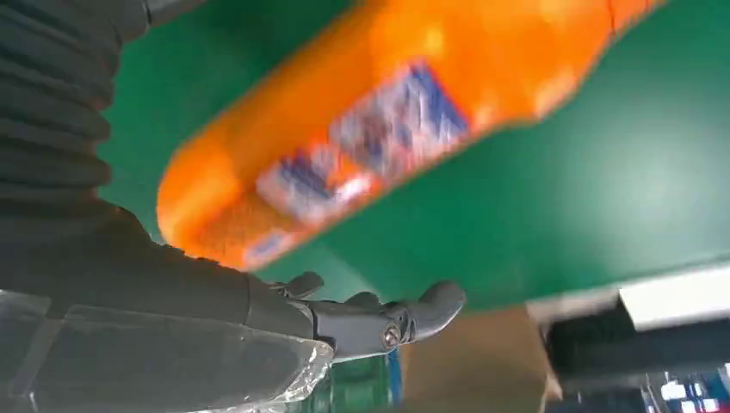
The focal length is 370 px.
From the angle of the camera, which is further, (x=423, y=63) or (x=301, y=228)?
(x=301, y=228)

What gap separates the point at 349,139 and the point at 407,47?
49mm

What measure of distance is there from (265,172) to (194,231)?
63 millimetres

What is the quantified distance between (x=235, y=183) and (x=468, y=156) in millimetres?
180

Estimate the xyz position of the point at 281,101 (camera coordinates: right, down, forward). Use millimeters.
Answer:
(-39, -51, 175)

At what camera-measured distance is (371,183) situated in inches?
7.80

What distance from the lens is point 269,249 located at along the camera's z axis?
22.9cm

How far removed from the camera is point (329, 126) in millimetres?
172

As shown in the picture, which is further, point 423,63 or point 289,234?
point 289,234

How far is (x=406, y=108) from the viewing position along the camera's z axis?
16.8 cm

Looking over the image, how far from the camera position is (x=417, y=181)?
0.310 metres

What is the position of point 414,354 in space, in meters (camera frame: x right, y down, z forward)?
(0.084, 0.246, 0.624)

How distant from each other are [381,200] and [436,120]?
0.157 metres

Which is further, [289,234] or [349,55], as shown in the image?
[289,234]

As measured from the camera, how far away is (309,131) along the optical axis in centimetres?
17.4

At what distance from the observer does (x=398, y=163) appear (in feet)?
0.624

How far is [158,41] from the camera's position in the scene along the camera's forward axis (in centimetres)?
19.1

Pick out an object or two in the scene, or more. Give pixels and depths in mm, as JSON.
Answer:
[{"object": "blurred orange bottle", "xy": [387, 129], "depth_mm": 175}]
